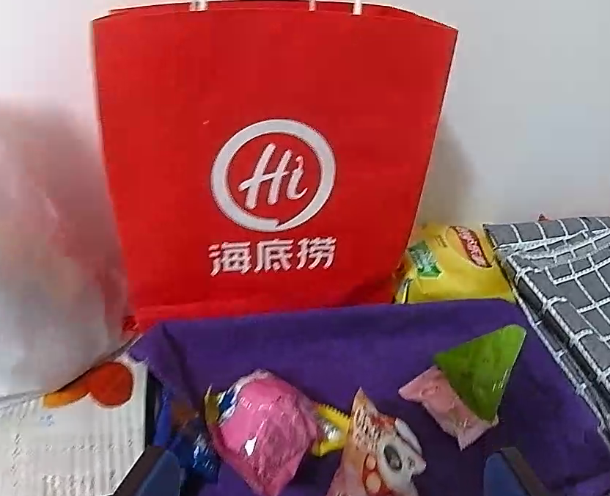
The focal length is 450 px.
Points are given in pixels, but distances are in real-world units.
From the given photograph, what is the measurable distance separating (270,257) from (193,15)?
185 mm

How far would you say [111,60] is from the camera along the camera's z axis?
0.231 meters

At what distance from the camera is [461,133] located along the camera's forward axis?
45.6 cm

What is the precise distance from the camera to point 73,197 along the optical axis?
0.372 metres

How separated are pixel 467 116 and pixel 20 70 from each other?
0.426 m

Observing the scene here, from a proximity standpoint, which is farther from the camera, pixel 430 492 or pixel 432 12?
pixel 432 12

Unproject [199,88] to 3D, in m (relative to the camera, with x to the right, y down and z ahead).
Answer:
(-0.064, -0.099, 0.258)

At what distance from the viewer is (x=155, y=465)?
0.093 metres

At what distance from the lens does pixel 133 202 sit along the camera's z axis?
29.1 cm

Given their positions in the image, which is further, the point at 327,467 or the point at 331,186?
the point at 331,186

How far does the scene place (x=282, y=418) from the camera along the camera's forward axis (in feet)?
0.822

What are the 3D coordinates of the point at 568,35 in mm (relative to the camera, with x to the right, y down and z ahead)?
(287, -257, 408)

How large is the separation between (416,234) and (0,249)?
0.376 metres

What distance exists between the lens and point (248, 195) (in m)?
0.310

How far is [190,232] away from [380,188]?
140 mm

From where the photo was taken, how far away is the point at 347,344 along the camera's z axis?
0.375 metres

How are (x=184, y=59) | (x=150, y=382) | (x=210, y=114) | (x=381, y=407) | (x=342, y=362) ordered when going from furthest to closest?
(x=342, y=362)
(x=381, y=407)
(x=150, y=382)
(x=210, y=114)
(x=184, y=59)

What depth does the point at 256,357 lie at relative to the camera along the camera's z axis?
359mm

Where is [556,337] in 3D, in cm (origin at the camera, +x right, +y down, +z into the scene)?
(24.4, 7.9, 38.3)

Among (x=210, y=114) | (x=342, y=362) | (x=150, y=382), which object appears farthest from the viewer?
(x=342, y=362)

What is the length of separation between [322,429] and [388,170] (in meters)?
0.185

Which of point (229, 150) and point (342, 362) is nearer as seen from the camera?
point (229, 150)

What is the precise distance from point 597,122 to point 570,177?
8.9 cm
